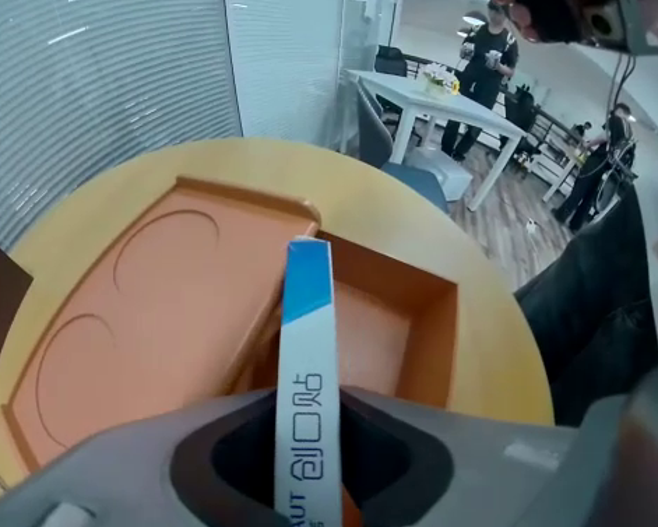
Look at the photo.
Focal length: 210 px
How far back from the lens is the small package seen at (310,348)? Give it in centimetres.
8.6
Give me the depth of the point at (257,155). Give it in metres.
0.399
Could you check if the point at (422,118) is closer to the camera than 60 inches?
no
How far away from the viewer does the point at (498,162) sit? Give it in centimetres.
131.1
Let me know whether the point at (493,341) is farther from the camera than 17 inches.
no
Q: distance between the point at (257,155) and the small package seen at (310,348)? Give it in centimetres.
42.9
